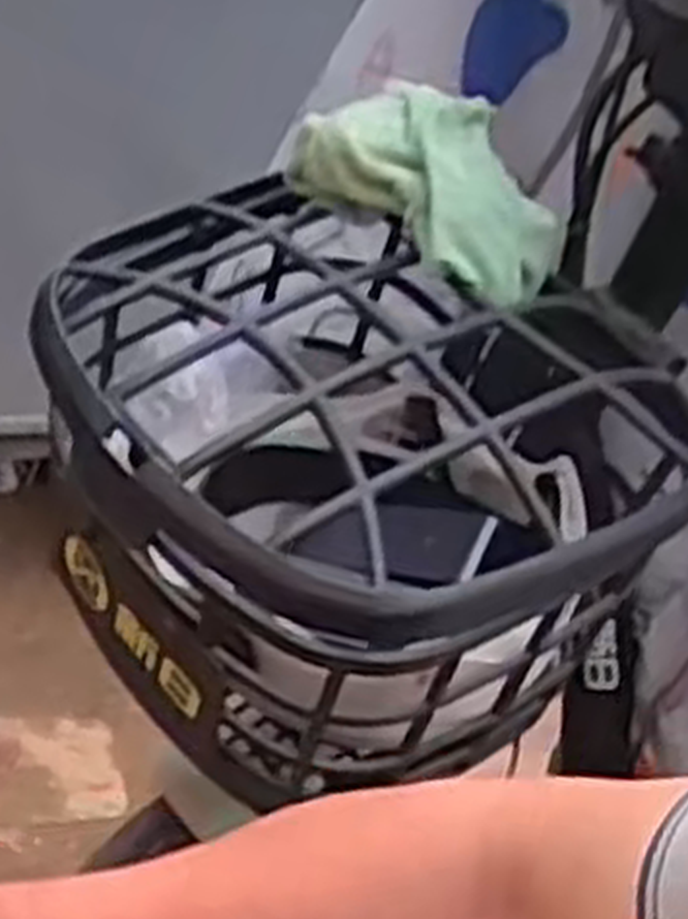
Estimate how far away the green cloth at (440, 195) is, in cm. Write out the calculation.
Endpoints: (305, 117), (556, 269)
Physical size ≈ 15.7 cm
Size in pixels = √((556 - 305)² + (269 - 117)²) = 293 px
Focal length ≈ 1480 px
Depth = focal length · physical size / size in pixels = 1480 · 15.7 / 293 = 79.3 cm
